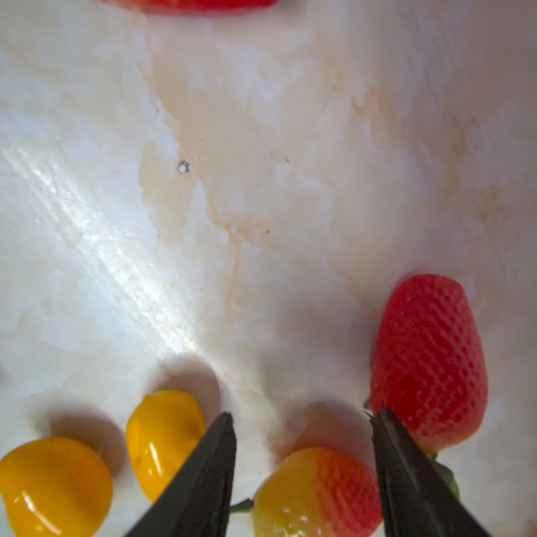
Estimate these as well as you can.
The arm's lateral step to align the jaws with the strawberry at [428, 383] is 38 mm right.
